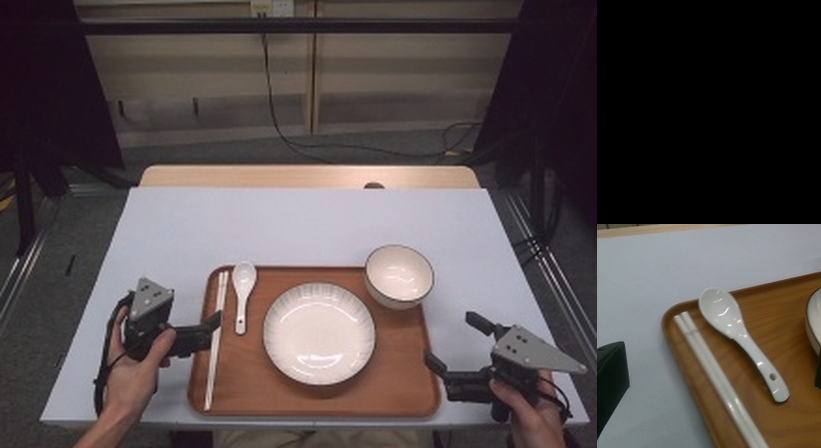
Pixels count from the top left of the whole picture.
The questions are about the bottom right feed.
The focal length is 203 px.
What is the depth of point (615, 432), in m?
0.14
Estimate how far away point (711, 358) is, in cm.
18.6
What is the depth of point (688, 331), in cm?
20.5
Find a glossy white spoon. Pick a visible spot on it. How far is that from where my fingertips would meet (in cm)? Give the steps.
Where the fingertips would meet: at (717, 349), depth ≈ 11.4 cm
Glossy white spoon: at (741, 336), depth ≈ 19.8 cm
Ahead = object depth - fingertip depth = 19.8 - 11.4 = 8.4 cm
Right of the fingertips ≈ 3.0 cm
Down from the fingertips ≈ -0.7 cm
Straight-line distance = √(ahead² + right² + down²) = √(8.4² + 3.0² + (-0.7)²) = 8.9 cm
